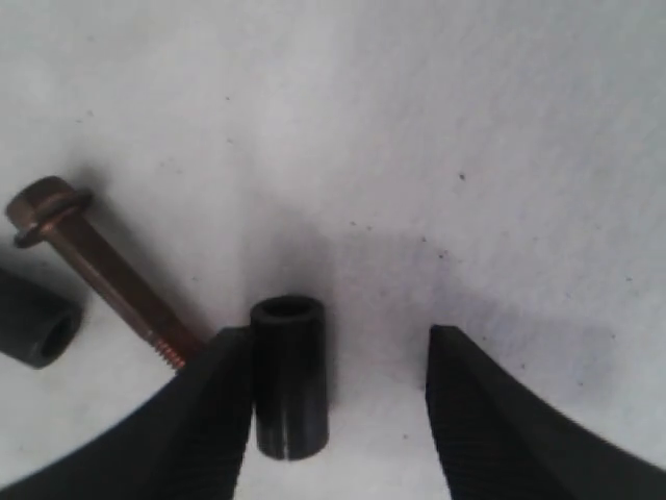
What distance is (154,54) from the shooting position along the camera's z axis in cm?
12.1

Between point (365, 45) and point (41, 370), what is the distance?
118mm

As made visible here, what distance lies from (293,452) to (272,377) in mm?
19

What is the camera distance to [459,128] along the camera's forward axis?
0.115 m

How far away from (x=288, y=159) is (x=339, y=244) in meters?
0.023

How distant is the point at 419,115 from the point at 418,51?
0.54 inches

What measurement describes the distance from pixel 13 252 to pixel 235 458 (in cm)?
8.0

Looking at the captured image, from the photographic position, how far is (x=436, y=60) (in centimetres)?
11.4

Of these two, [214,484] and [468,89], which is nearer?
[214,484]

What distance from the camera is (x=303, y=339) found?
11.1cm

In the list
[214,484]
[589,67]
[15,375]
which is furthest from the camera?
[15,375]

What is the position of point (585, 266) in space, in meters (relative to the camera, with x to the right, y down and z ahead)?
(0.057, 0.009, 0.117)

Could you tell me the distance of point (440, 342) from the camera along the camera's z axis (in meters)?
0.106

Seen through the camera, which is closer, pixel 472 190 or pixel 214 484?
pixel 214 484

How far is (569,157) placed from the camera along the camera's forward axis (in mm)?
114

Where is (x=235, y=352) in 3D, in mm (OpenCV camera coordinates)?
(-19, 25, 102)

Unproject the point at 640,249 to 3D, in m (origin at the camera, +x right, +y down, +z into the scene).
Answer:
(0.068, 0.005, 0.115)

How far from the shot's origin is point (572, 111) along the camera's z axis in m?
0.112

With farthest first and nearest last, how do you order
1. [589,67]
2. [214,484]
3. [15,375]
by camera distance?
[15,375], [589,67], [214,484]

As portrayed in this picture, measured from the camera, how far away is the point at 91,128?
0.413ft

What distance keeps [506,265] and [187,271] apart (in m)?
0.077

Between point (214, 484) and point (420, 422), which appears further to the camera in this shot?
point (420, 422)

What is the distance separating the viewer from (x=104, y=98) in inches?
4.89
